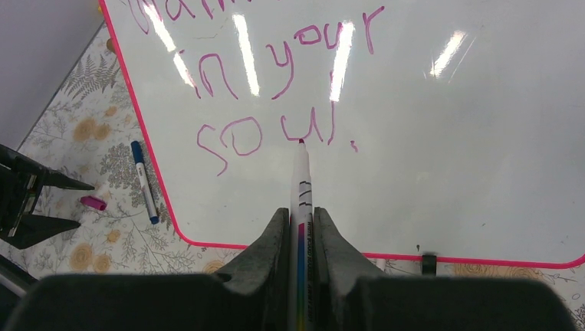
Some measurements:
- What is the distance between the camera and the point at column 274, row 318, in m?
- 0.075 m.
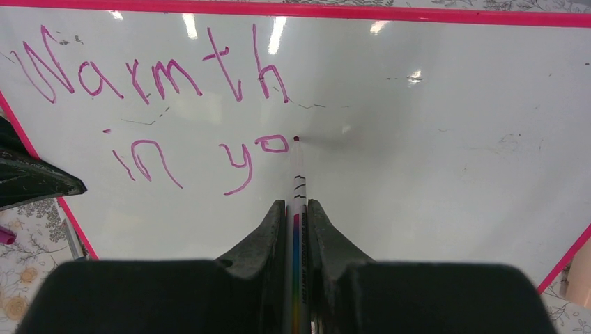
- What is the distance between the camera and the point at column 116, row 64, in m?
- 0.181 m.
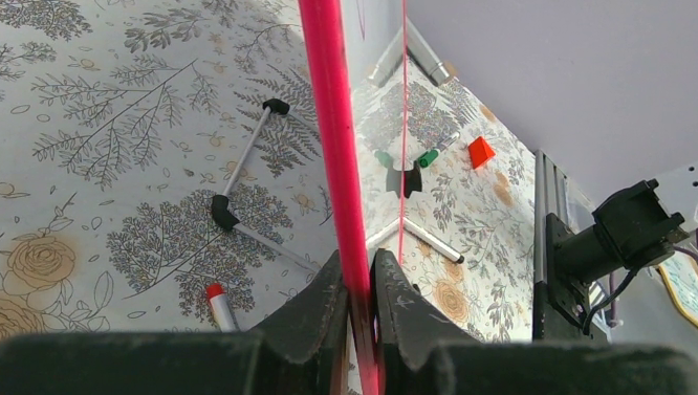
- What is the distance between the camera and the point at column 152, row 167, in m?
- 0.295 m.
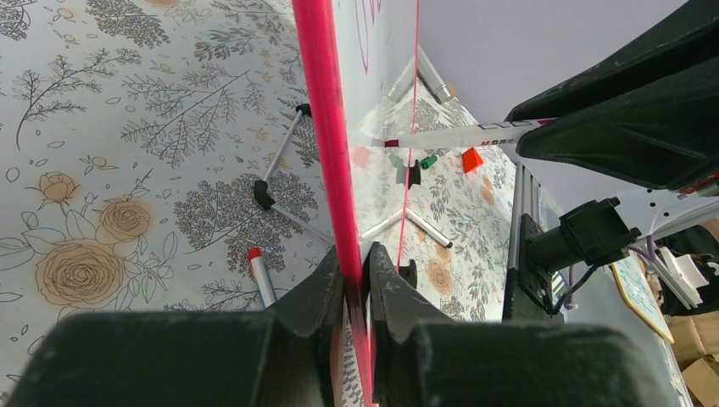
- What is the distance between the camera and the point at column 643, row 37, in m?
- 0.151 m.
